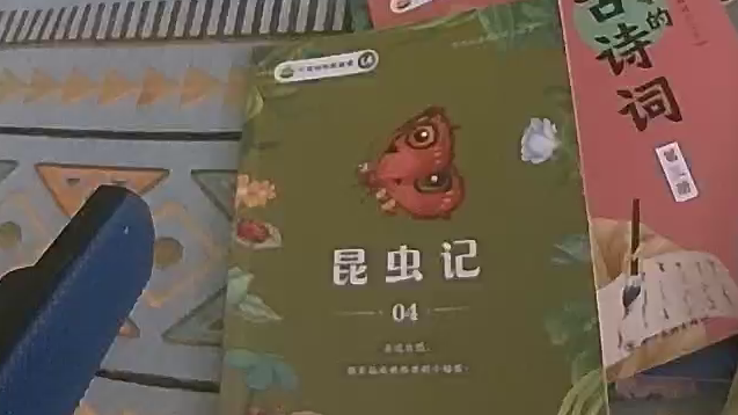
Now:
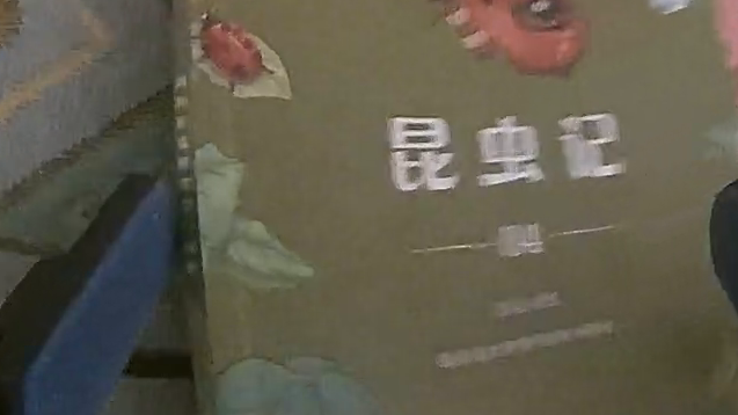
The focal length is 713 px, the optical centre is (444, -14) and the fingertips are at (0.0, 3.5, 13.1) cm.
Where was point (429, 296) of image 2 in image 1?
[343, 335]
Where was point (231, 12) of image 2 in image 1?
[254, 215]
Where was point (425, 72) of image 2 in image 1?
[356, 226]
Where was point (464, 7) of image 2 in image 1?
[383, 187]
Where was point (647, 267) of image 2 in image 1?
[492, 334]
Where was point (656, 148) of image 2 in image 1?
[507, 259]
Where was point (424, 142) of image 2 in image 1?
[351, 260]
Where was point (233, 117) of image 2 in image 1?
[250, 256]
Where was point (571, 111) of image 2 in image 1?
[447, 239]
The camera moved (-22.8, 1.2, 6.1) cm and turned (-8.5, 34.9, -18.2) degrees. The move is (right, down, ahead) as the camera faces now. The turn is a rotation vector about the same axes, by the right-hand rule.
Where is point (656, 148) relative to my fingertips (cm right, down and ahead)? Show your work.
In image 1: (507, 259)
Lens distortion: significant, but it mostly cancels in the depth
With the camera's turn undone = (507, 259) rotated by (8.5, -34.9, 18.2) degrees = (-40, 110)
Disparity in x = -40 - 656 = -696 px
Pixels from centre = -40 - 444 = -484 px
Depth = (focal length * move right - pixels from centre * move ahead) / disparity = (713 * (-22.8) - (-484) * 6.1) / (-696) = (-16256.4 - (-2952.4)) / (-696) = -13304 / (-696) = 19.1 cm
Right of the camera: about 5.9 cm
Down from the camera: about 4.6 cm
Offset = (right, down, depth) - fingertips = (5.9, 4.6, 19.1) - (0.0, 3.5, 13.1) = (5.9, 1.1, 6.0) cm
Between the fingers? no
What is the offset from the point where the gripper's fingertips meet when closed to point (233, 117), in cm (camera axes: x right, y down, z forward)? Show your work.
In image 1: (250, 256)
Lens distortion: too large to triangulate
Depth: about 13.3 cm
Right of the camera: about -4.1 cm
Down from the camera: about 2.6 cm
Offset = (right, down, depth) - fingertips = (-4.1, 2.6, 13.3) - (0.0, 3.5, 13.1) = (-4.1, -0.9, 0.2) cm
Between the fingers? maybe
